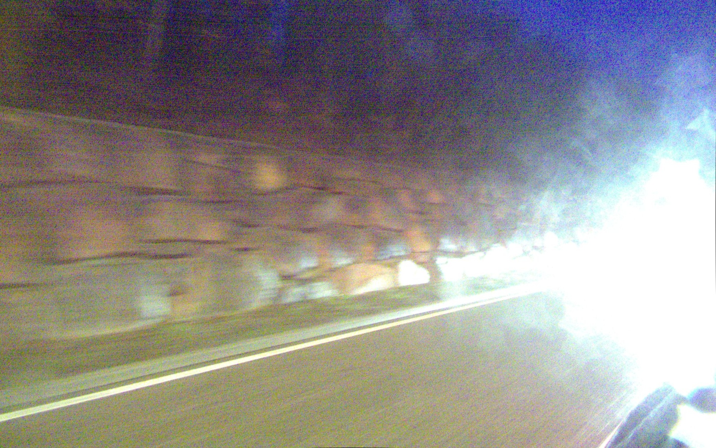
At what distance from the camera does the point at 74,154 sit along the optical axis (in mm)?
4296

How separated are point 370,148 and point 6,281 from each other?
10.1 meters

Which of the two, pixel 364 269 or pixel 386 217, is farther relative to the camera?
pixel 386 217

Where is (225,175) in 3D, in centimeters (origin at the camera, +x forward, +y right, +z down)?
(549, -189, -63)

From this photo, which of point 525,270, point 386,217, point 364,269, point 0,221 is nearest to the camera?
point 0,221

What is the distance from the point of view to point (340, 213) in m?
6.80

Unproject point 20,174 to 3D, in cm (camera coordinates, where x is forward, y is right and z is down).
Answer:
(404, -364, -48)

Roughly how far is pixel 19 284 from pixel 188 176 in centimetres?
215

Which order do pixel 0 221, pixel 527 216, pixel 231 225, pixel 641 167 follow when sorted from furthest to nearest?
pixel 641 167
pixel 527 216
pixel 231 225
pixel 0 221

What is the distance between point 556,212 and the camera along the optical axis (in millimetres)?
12708

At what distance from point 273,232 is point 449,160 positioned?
1157 cm

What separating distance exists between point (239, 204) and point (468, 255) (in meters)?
5.85

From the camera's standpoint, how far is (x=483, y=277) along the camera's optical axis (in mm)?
9116

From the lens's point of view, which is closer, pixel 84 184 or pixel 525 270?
pixel 84 184

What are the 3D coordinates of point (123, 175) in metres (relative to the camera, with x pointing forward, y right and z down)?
(4.63, -2.87, -0.53)

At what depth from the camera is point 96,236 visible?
4347mm

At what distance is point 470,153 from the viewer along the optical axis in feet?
53.3

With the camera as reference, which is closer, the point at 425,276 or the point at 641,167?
the point at 425,276

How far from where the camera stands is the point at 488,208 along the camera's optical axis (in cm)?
1009

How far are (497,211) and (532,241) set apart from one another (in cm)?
195

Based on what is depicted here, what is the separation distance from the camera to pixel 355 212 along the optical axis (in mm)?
6973

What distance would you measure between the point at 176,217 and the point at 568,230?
12894mm

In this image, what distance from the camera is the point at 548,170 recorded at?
20.4 meters
